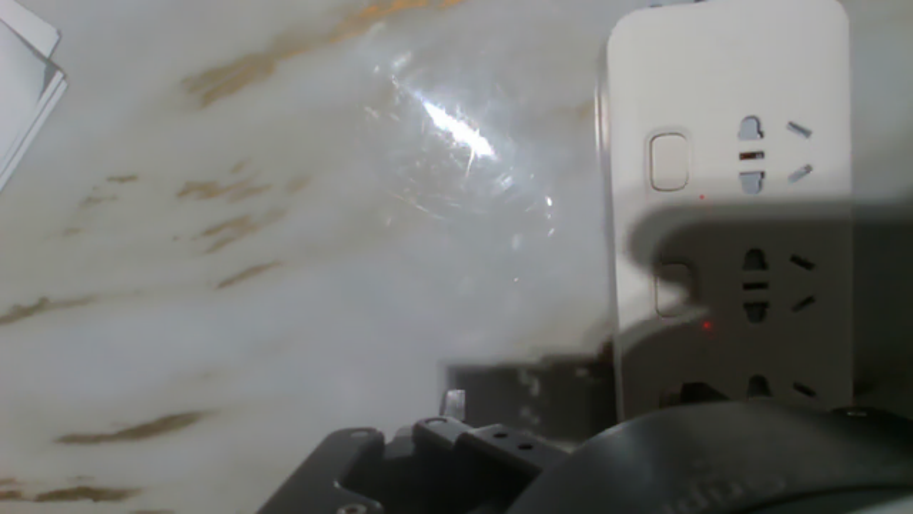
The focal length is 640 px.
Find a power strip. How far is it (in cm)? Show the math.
Pixel: (723, 93)
Edges: (610, 211), (849, 204)
Size in pixels = sqrt((849 - 610)**2 + (211 - 204)**2) = 239 px
Real size ~ 7.6 cm
Distance from the camera = focal length * real size / size in pixels = 640 * 7.6 / 239 = 20.4 cm
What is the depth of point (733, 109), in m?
0.209
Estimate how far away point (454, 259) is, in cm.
25.2
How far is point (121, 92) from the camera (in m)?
0.258
